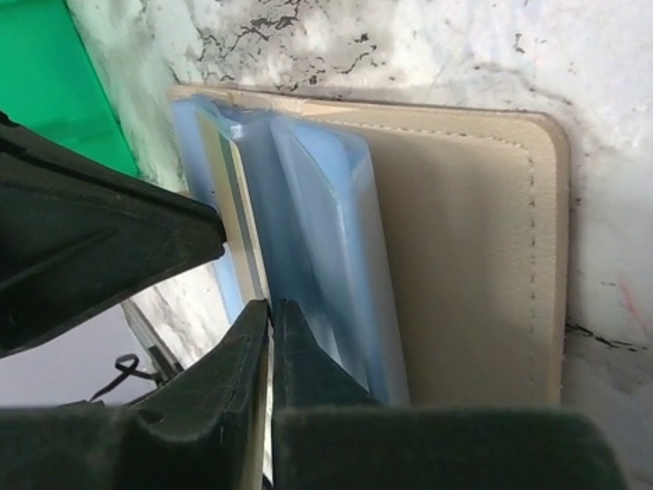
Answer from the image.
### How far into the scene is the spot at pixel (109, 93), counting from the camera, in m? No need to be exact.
0.30 m

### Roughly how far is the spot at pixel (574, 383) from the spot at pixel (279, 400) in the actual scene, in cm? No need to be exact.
5 cm

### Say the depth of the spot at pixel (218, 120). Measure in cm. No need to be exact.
15 cm

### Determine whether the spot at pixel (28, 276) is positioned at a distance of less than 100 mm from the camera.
no

